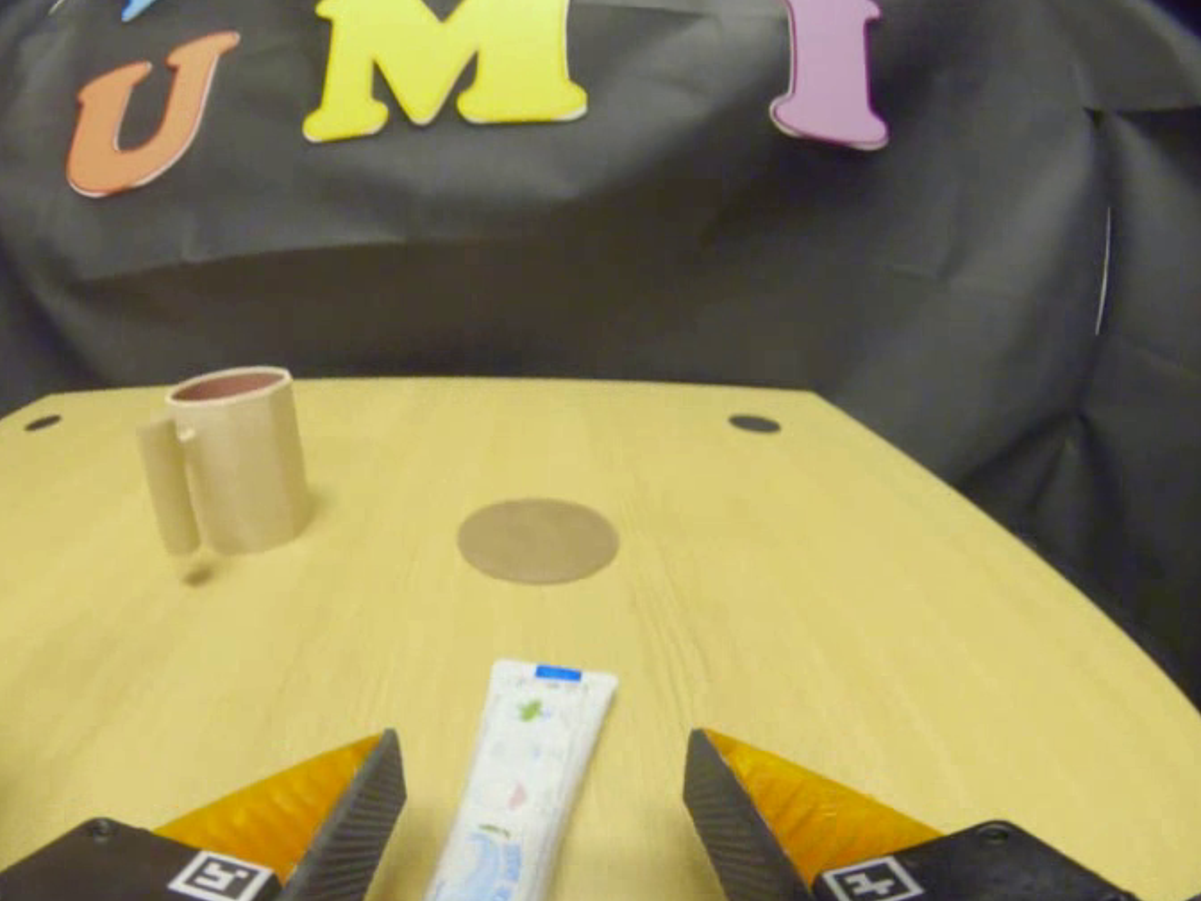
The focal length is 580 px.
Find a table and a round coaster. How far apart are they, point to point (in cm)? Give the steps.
Table: at (837, 640), depth ≈ 24.5 cm
Round coaster: at (537, 540), depth ≈ 33.0 cm
Gap in the image plane ≈ 15.4 cm
Depth gap = 33.0 − 24.5 = 8.5 cm
Distance = √(gap in the image plane² + depth gap²) = √(15.4² + 8.5²) = 17.6 cm
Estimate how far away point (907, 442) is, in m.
0.66
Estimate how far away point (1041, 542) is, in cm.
64.7
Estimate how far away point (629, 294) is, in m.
0.63
